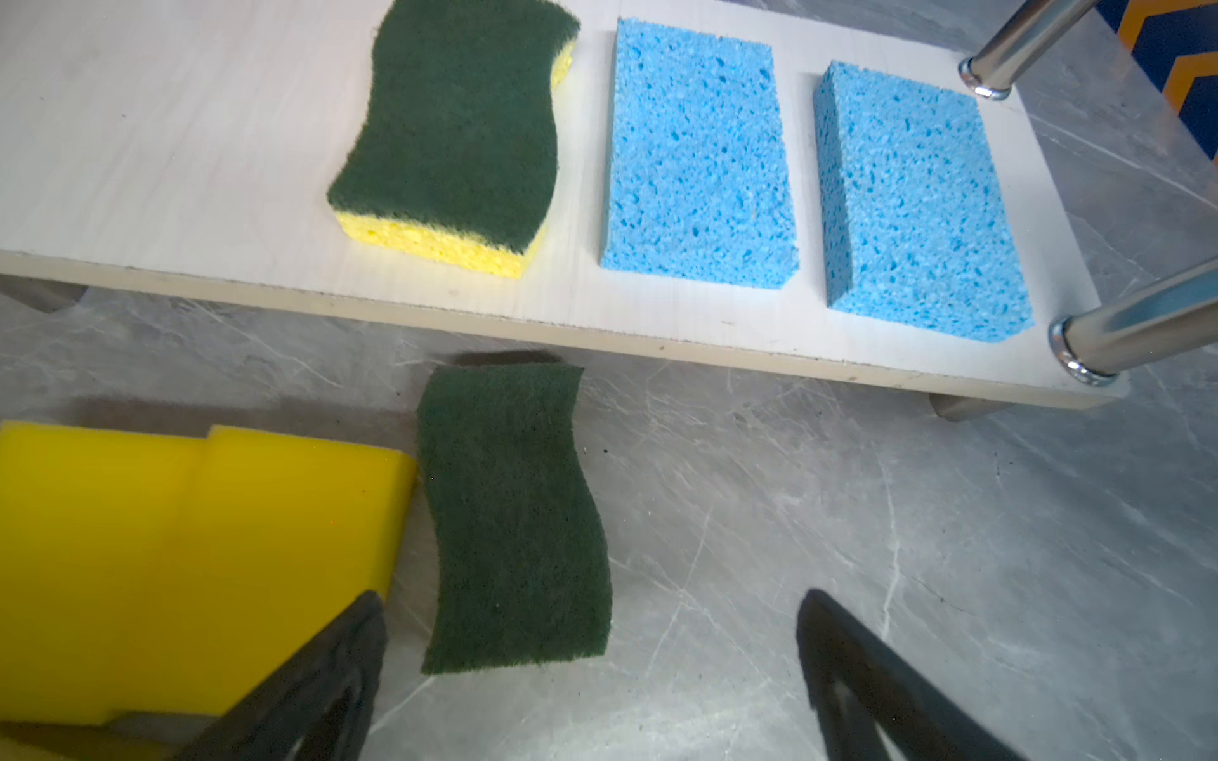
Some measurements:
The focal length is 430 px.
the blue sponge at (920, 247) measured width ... 7.9 cm.
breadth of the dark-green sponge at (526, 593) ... 6.5 cm.
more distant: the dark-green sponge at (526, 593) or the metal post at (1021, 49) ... The metal post.
